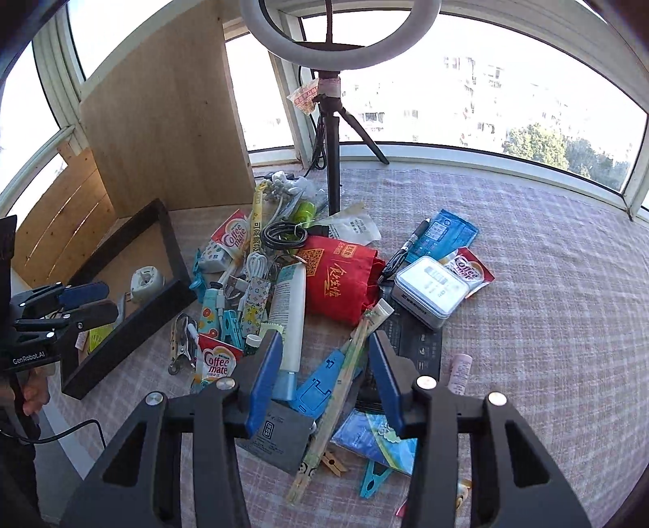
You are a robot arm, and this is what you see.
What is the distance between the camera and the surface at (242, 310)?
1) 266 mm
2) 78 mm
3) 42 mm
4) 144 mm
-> 1) 266 mm
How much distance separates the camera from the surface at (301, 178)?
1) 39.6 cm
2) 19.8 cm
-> 1) 39.6 cm
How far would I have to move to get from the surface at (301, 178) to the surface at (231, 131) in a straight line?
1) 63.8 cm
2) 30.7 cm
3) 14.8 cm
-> 3) 14.8 cm
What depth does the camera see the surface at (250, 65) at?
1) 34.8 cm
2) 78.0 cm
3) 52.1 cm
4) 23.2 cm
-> 1) 34.8 cm
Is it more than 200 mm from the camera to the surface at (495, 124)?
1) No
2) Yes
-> 2) Yes
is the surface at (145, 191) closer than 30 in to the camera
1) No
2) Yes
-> 2) Yes
